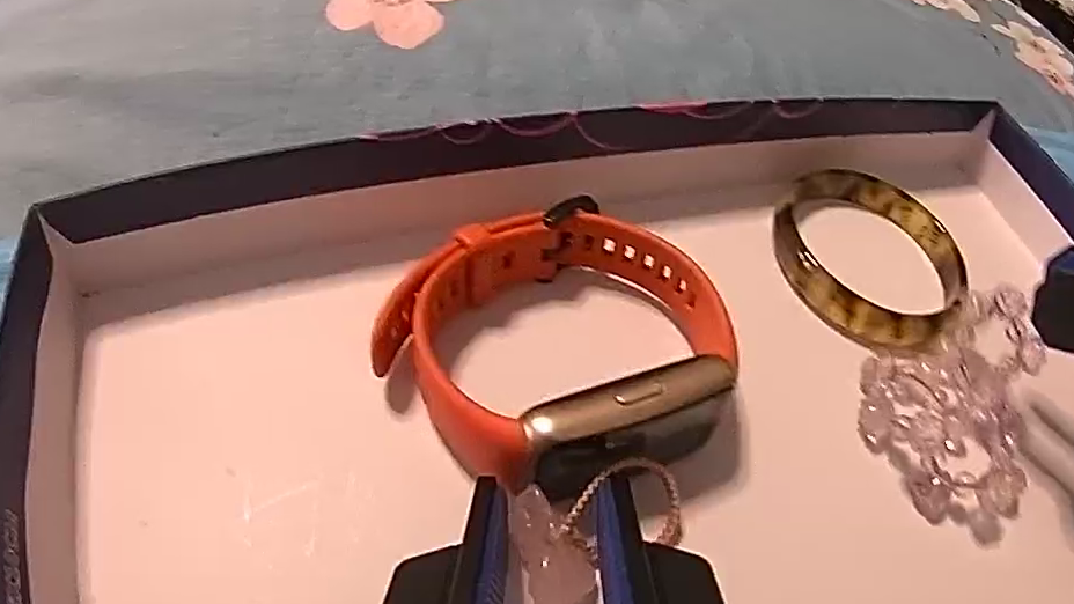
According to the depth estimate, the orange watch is 12.3 cm from the camera.
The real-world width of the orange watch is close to 6.5 cm.
